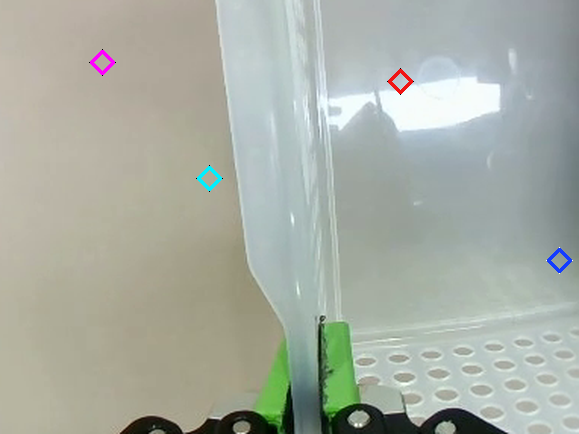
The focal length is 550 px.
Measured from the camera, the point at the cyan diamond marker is 21.8 cm away.
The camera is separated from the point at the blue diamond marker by 22.0 cm.
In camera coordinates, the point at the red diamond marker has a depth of 20.3 cm.
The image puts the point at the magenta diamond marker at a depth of 20.6 cm.
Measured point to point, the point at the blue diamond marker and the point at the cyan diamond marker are 15.4 cm apart.
